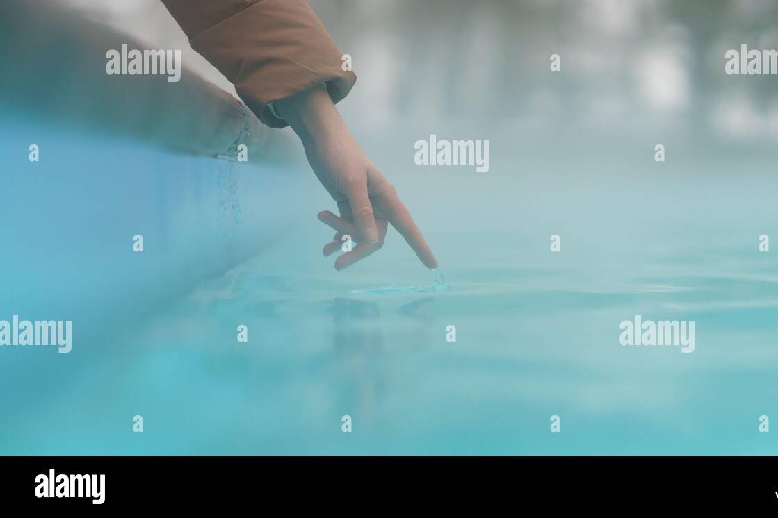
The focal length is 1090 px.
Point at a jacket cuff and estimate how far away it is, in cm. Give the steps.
Pixel: (274, 51)
Edge pixels: (192, 37), (356, 76)
Span in the image = √((356 − 192)² + (76 − 37)²) = 169 px
Actual span ≈ 13.5 cm
Distance from the camera = focal length × actual span / span in the image = 1090 × 13.5 / 169 = 87.1 cm
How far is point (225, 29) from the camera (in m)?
0.862
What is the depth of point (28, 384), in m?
0.793
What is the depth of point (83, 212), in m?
0.876
